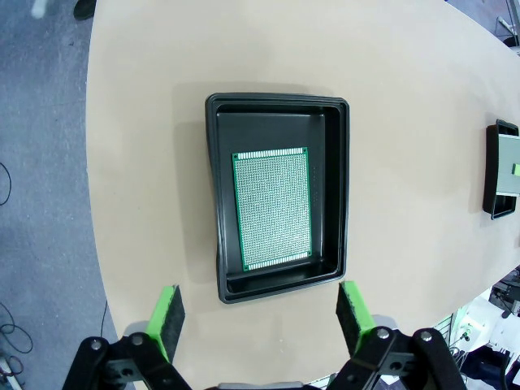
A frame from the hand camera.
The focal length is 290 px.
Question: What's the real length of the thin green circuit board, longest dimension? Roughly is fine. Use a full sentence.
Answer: The true length of the thin green circuit board, not its pixel size, is 12 centimetres.

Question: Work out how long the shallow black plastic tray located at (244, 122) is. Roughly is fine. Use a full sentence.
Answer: Judging from the image, the shallow black plastic tray located at (244, 122) is about 19 centimetres long.

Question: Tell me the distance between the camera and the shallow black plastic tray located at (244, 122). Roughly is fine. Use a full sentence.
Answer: From the lens, the shallow black plastic tray located at (244, 122) is about 27 centimetres away.

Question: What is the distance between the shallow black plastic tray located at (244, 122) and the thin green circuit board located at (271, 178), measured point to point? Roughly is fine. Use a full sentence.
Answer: Going straight from the shallow black plastic tray located at (244, 122) to the thin green circuit board located at (271, 178) covers 6 centimetres.

